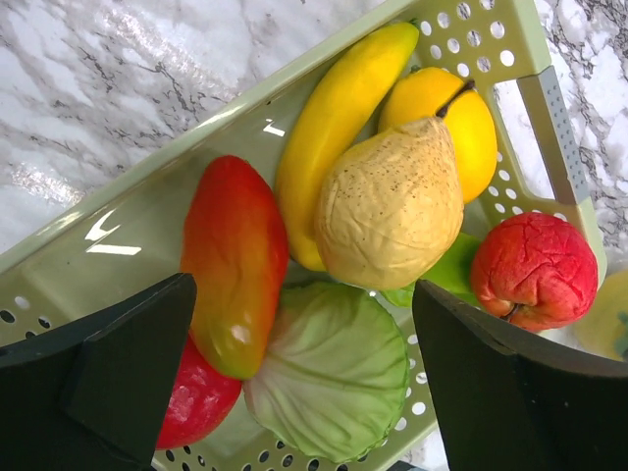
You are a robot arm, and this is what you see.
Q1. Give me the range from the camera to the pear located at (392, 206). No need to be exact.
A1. ~0.16 metres

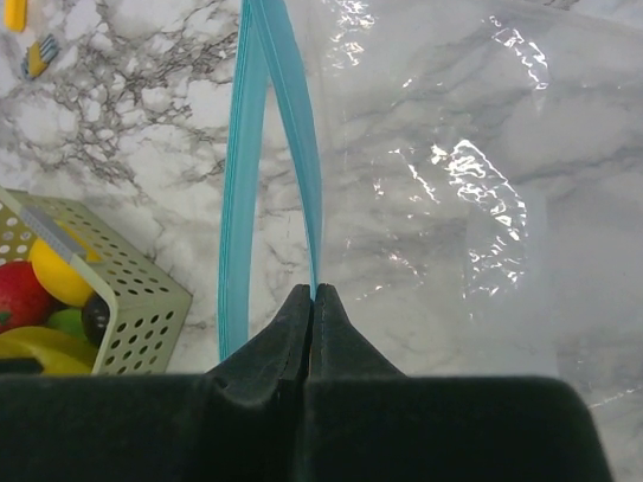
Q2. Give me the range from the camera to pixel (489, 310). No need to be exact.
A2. ~0.28 metres

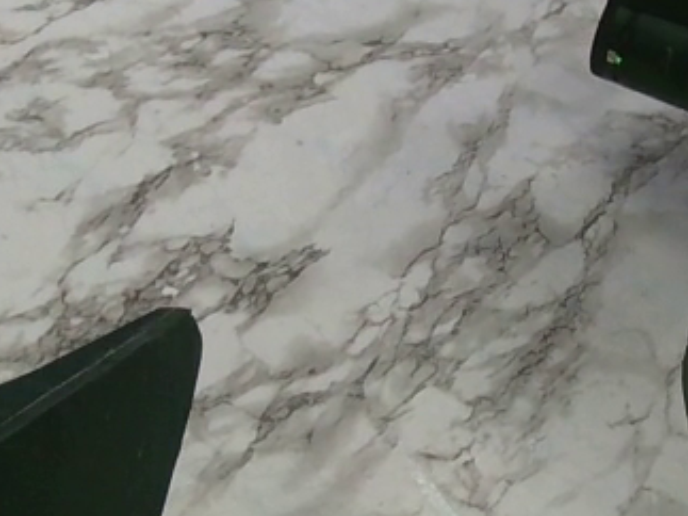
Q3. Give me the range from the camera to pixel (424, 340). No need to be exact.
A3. ~0.48 metres

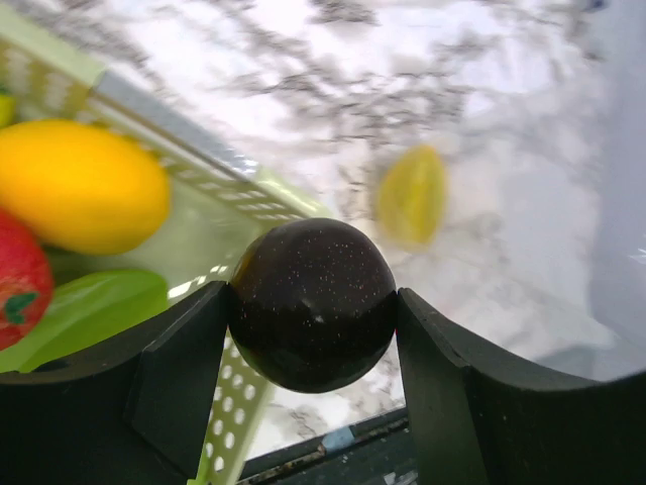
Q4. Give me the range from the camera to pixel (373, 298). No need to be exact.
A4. ~0.13 metres

